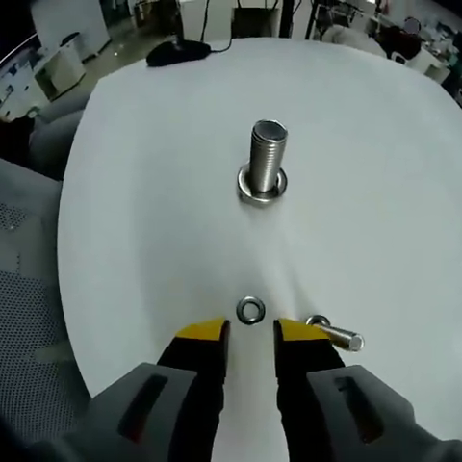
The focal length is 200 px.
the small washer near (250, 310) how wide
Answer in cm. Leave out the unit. 1.9
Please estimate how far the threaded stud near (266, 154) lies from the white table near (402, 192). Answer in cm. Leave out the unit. 16.5
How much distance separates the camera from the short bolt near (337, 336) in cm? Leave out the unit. 8.2
